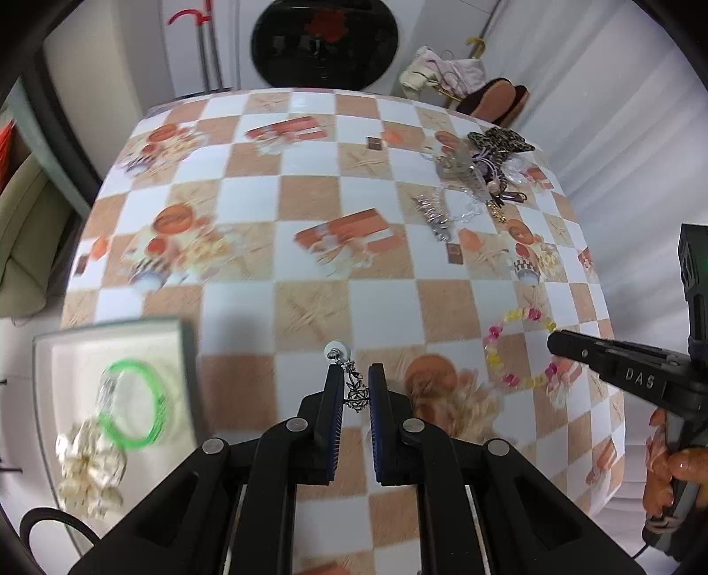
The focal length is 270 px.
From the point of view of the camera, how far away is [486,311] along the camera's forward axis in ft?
0.885

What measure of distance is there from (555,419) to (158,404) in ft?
1.360

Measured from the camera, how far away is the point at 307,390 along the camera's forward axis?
0.211 m

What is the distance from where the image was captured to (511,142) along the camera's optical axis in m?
0.332

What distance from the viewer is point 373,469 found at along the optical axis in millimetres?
198

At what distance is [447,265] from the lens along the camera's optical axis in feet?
0.909

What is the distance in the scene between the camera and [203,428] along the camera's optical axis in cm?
17.6

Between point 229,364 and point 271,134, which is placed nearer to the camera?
point 229,364

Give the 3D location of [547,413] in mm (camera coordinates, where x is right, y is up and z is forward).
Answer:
(226, -132, 247)

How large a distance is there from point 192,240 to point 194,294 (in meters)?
0.058

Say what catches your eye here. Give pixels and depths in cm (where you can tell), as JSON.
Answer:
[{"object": "checkered table", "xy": [248, 291], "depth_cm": 22.6}, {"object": "white tray", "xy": [44, 354]}, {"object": "green bangle", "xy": [136, 398]}, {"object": "silver filigree earring", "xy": [354, 389], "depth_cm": 13.4}, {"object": "bracelet", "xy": [517, 349]}]

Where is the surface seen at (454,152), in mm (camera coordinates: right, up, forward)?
(140, 216, 334)

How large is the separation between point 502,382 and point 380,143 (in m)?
0.326

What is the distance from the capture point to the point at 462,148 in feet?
1.061

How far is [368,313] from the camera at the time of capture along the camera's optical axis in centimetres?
24.2

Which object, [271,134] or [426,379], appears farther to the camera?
[271,134]

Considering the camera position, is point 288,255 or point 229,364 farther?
point 288,255

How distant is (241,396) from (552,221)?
50.0cm
